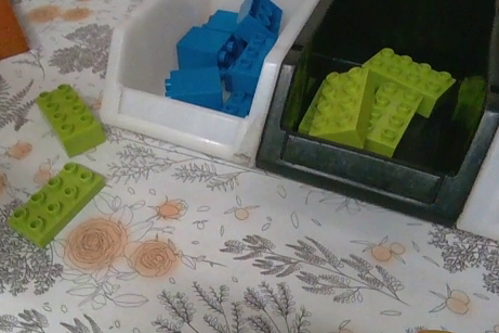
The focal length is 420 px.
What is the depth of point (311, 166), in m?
0.26
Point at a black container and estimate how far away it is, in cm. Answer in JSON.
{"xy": [449, 26], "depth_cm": 31.6}
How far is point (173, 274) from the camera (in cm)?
25.8
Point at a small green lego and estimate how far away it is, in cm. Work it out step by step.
Pixel: (69, 118)
Edge pixels: (52, 129), (88, 107)
Apparent size = √((88 − 52)² + (129 − 107)²) = 42 px
Actual size ≈ 3.3 cm
Depth = focal length × actual size / apparent size = 420 × 3.3 / 42 = 33.0 cm
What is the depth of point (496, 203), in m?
0.22
